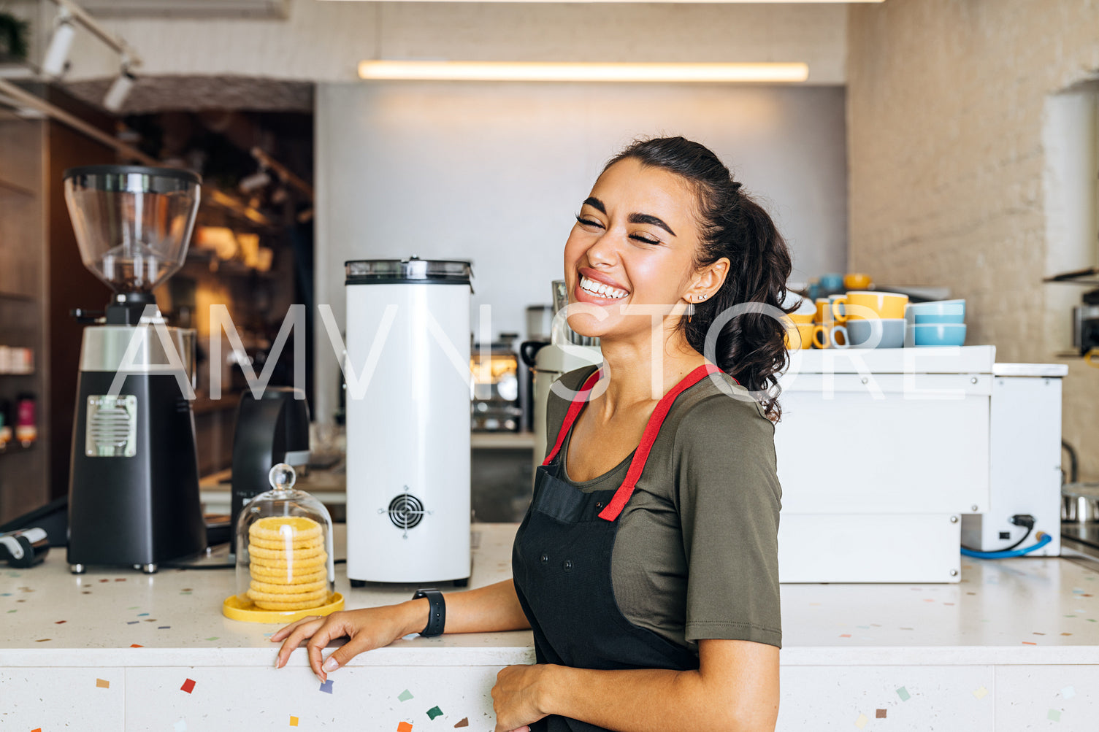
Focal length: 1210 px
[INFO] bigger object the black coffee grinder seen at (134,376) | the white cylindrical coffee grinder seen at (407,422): The black coffee grinder.
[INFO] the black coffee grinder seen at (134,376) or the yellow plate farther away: The black coffee grinder.
